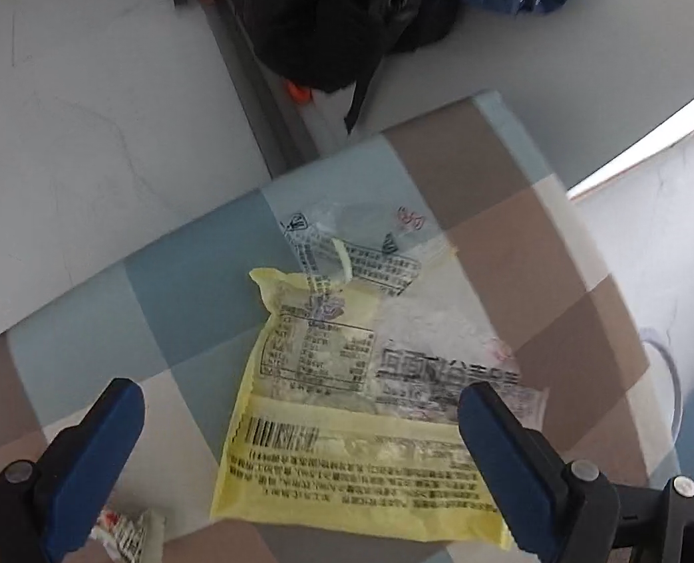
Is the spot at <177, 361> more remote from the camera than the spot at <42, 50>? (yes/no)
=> No.
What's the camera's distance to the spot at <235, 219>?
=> 0.158 m.
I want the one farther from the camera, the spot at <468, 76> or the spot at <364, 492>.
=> The spot at <468, 76>.
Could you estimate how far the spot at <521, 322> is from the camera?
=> 0.176 m.
